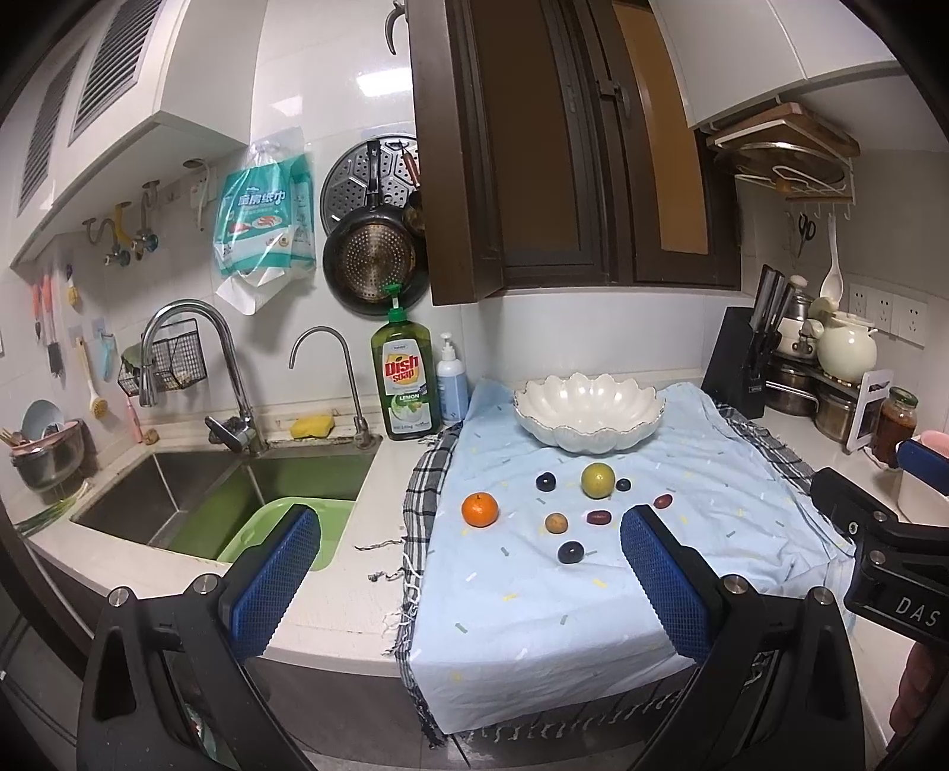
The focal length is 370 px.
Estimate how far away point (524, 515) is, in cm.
45.7
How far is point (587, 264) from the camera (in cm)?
83.3
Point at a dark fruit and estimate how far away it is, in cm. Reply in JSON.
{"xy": [571, 553], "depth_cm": 36.3}
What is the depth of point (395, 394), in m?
0.664
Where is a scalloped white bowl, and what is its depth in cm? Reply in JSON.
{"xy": [578, 413], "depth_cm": 71.7}
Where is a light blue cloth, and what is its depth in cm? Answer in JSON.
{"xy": [519, 633], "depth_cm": 28.7}
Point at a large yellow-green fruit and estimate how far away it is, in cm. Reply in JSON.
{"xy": [598, 480], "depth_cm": 45.8}
